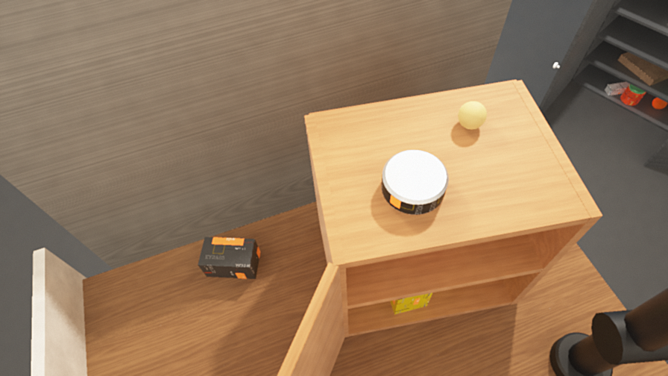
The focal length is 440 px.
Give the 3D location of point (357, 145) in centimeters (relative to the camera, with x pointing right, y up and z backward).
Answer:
(3.4, 6.1, -63.4)

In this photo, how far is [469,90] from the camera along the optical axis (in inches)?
26.96

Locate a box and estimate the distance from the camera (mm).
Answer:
(229, 257), 855 mm

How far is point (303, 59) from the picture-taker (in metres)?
0.813

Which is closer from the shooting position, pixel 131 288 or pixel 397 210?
pixel 397 210

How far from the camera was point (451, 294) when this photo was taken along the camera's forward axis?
847 mm

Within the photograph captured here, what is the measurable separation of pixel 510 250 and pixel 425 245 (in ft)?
0.806

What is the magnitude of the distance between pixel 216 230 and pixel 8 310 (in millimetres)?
1329

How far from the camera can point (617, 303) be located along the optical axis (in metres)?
0.840

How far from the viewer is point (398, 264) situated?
0.708 m

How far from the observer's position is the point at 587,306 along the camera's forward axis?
83.9 centimetres

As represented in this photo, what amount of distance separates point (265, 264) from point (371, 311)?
0.790 ft

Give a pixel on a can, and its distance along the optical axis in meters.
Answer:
(414,182), 0.554 meters

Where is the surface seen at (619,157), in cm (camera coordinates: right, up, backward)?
(140.8, 15.3, -215.4)

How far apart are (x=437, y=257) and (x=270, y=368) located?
0.370m

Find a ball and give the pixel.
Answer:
(472, 115)

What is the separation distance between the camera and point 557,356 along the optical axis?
2.495 feet

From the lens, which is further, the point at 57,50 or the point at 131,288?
the point at 131,288

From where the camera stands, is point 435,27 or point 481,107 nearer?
point 481,107

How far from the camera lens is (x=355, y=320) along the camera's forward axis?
2.712ft
